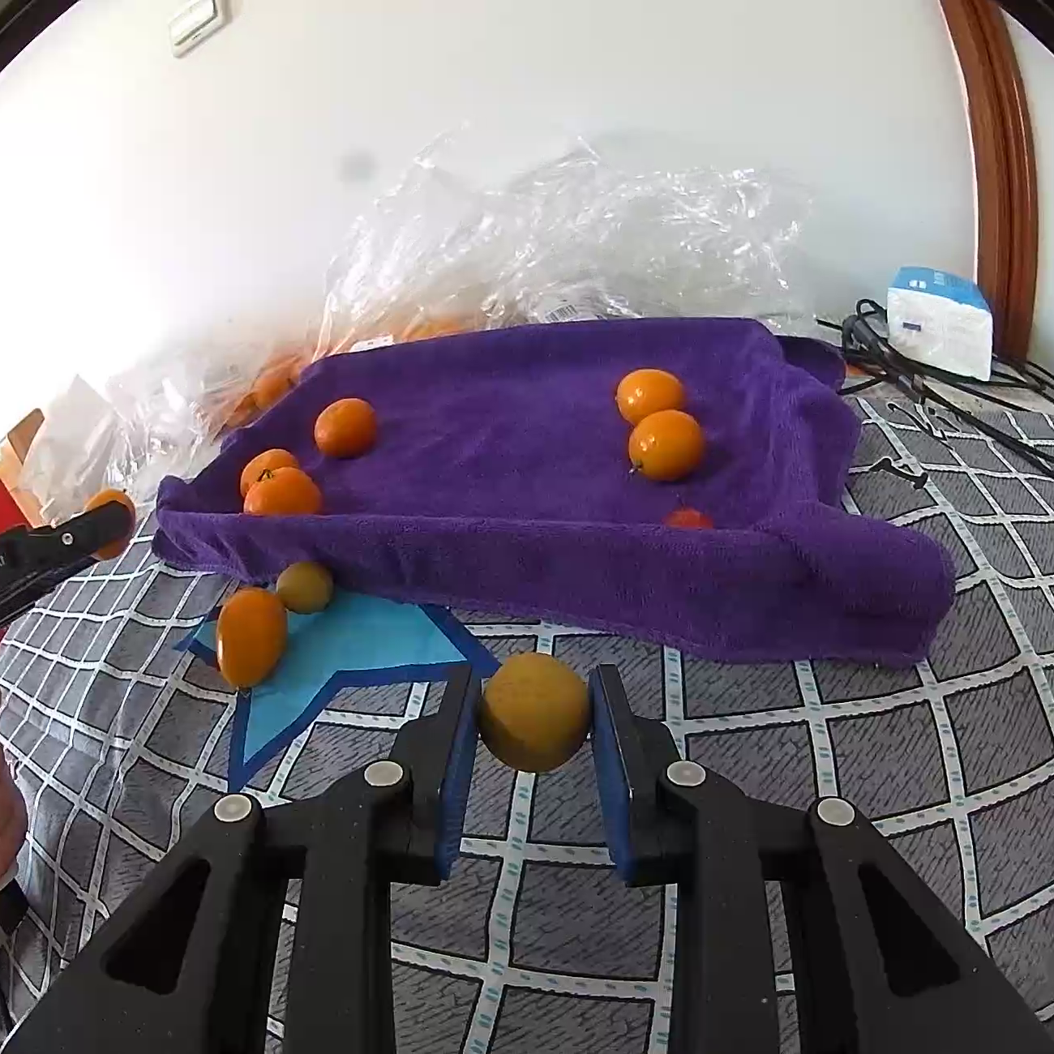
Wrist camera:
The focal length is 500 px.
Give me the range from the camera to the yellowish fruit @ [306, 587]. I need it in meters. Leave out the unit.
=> 0.194
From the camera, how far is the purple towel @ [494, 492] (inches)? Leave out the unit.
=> 9.2
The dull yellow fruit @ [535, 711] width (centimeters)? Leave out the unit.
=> 2.5
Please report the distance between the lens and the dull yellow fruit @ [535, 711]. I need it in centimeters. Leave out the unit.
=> 10.3
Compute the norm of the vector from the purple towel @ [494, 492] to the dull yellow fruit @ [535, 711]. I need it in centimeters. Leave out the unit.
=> 14.6
